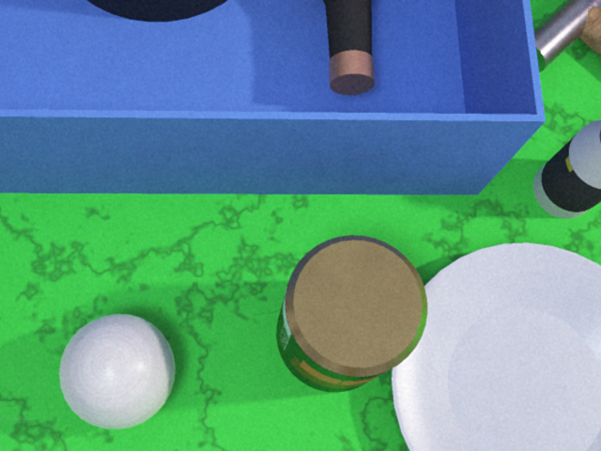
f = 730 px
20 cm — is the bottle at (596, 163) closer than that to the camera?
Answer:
No
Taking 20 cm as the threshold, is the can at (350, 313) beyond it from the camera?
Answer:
Yes
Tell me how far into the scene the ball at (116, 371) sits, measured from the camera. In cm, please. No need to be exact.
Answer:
40
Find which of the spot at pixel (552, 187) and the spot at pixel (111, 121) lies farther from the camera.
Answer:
spot at pixel (552, 187)
